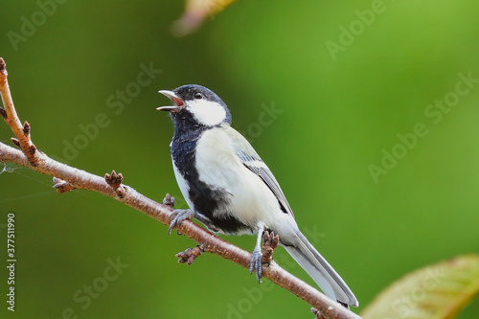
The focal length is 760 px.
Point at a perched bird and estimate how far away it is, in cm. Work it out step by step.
Pixel: (236, 186)
Opposite edges: (161, 92), (343, 305)
Size in the image = √((343 − 161)² + (305 − 92)²) = 280 px
Physical size ≈ 13.0 cm
Distance = focal length × physical size / size in the image = 760 × 13.0 / 280 = 35.3 cm
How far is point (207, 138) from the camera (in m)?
0.356
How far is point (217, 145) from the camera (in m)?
0.356
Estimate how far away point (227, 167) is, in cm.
35.0
